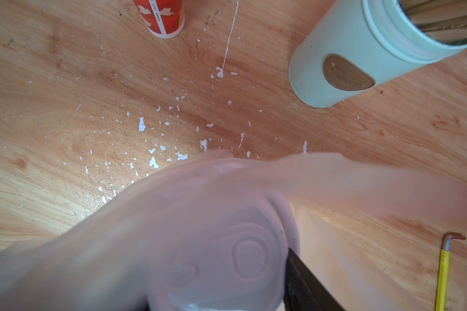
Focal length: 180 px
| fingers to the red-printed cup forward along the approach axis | 219mm |
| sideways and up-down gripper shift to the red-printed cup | left by 75mm, up by 134mm |
